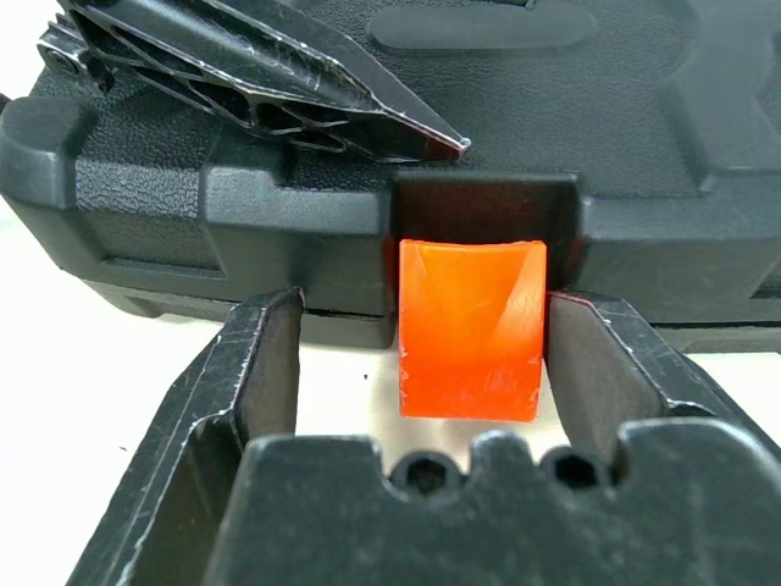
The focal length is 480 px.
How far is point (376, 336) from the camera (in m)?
0.125
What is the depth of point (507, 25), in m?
0.123
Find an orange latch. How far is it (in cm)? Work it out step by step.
Location: (472, 327)
Edges: (471, 419), (473, 244)
Span in the image = sqrt((473 - 471)**2 + (419 - 244)**2) = 175 px
Real span ~ 3.7 cm
Depth = focal length * real span / span in the image = 480 * 3.7 / 175 = 10.1 cm
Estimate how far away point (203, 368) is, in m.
0.069
